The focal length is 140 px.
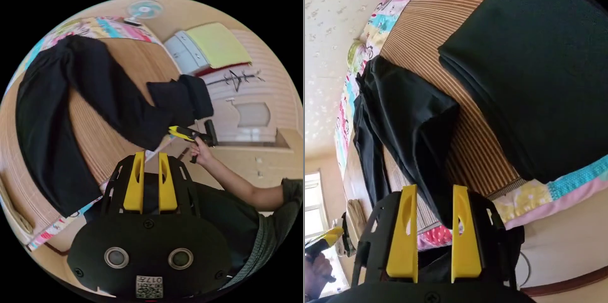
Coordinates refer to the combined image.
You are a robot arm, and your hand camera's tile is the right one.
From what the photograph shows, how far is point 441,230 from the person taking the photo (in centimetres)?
30.6

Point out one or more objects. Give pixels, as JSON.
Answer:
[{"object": "patterned sheet", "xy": [592, 165]}]

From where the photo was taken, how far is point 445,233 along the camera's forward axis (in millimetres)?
297

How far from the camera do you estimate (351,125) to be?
2.795 feet

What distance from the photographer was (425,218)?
316 mm
